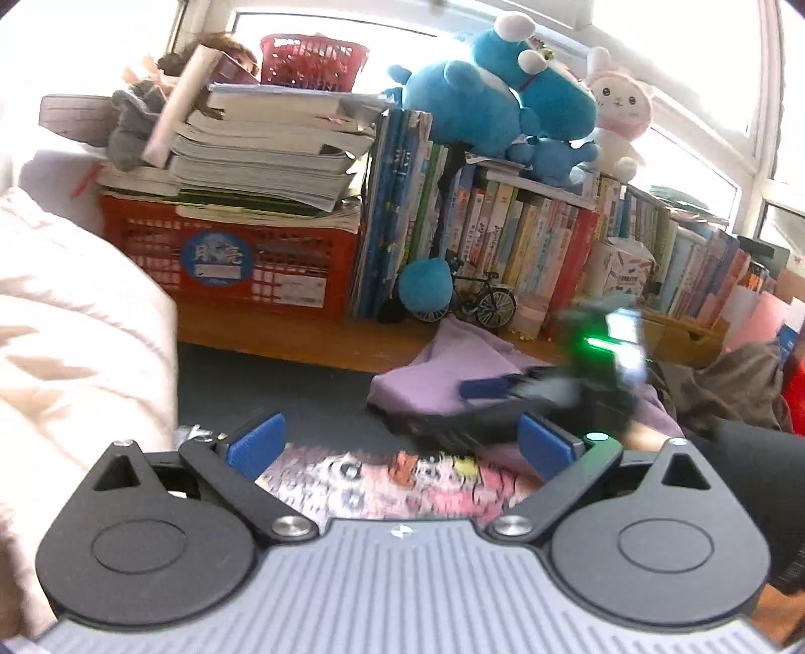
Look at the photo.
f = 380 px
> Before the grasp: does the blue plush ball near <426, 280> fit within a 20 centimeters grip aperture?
Yes.
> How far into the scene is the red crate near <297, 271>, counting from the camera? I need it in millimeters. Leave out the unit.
475
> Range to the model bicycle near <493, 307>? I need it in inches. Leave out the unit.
22.7
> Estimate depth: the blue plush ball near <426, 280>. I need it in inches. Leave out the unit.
19.6
